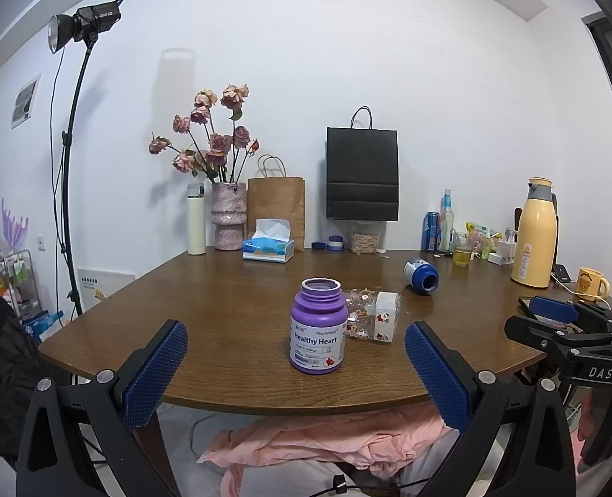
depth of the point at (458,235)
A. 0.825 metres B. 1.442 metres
A.
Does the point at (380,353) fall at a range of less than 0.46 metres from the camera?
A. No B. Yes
B.
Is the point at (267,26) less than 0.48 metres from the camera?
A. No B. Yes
A.
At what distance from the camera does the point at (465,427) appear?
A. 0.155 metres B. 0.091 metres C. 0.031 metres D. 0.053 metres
D.
